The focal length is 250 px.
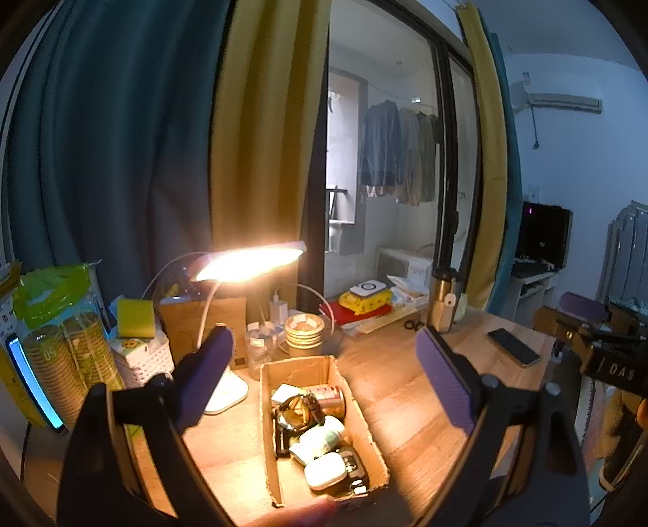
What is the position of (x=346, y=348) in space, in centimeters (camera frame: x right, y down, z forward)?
(5.6, 20.1, 54.9)

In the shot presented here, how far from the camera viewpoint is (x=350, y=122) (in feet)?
6.17

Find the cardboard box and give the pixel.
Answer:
[367,422]

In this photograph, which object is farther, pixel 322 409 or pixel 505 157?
pixel 505 157

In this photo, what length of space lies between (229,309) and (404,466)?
38.0 cm

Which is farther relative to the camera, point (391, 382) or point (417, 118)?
point (417, 118)

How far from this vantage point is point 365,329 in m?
0.62

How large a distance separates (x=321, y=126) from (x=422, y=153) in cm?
124.0

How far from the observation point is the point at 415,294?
0.73m

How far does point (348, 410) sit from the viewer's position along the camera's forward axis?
1.029 ft

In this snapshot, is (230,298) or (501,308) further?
(501,308)

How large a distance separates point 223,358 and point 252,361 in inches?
14.18

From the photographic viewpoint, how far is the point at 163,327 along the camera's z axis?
1.219 ft

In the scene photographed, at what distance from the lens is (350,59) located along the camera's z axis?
1283 mm

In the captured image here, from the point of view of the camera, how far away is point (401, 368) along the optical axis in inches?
18.39

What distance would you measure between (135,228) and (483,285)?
4.701 feet

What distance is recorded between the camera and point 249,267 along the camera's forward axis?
10.52 inches

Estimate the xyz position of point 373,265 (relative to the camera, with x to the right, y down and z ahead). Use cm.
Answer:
(55.7, 4.2, 267.3)
